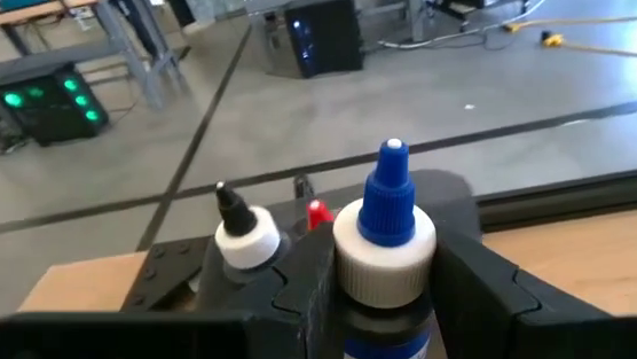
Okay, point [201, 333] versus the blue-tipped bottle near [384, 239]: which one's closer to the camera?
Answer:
point [201, 333]
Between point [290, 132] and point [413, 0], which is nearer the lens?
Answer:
Closer: point [290, 132]
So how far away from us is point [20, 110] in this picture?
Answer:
Close to 2.86 m.
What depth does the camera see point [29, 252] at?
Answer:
About 1.90 m.
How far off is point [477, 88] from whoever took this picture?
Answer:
The camera is 2.08 m from point [477, 88].
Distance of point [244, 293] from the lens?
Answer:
The camera is 0.07 m from point [244, 293].
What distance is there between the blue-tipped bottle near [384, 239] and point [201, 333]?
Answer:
The distance is about 0.06 m.
